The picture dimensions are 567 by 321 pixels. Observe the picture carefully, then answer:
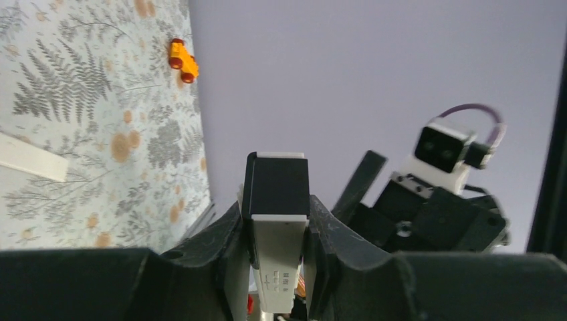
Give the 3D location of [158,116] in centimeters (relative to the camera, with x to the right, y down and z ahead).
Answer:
(-24.8, -9.3, 56.3)

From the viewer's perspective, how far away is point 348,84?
77.7 cm

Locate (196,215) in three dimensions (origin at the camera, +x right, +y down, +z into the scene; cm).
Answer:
(-22.9, 13.4, 74.6)

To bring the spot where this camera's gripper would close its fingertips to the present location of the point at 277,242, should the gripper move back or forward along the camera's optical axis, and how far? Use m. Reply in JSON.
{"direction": "back", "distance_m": 0.038}

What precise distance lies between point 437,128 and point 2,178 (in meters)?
0.408

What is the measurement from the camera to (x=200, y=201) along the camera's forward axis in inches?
30.37

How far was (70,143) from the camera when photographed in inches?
13.63

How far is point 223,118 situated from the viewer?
0.820m

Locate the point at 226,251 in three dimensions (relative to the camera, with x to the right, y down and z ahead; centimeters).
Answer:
(-1.5, 2.3, 7.5)

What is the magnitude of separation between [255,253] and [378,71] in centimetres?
74.9

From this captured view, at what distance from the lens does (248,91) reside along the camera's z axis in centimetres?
79.8

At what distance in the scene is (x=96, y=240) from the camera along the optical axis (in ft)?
1.256

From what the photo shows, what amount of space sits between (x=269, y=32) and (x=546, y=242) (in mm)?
2522

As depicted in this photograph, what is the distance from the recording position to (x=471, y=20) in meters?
0.718

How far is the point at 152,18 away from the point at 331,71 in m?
0.444

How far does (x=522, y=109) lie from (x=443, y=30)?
30.0 cm

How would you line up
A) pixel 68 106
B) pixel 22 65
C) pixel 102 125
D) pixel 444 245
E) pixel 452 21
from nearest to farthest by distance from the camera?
pixel 444 245, pixel 22 65, pixel 68 106, pixel 102 125, pixel 452 21

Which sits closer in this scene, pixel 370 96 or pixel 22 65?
pixel 22 65

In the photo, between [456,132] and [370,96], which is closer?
[456,132]

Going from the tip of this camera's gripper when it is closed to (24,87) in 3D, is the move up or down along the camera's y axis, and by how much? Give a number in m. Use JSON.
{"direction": "up", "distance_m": 0.096}

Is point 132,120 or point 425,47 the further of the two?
point 425,47

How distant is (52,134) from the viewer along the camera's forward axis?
322mm

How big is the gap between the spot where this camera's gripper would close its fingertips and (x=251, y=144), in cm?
69.4

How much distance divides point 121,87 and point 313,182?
0.555 m

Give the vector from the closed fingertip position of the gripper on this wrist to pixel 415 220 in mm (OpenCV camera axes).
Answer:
(123, 34, 115)

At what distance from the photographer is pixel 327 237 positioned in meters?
0.086

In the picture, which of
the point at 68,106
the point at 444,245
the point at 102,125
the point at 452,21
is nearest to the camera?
the point at 444,245
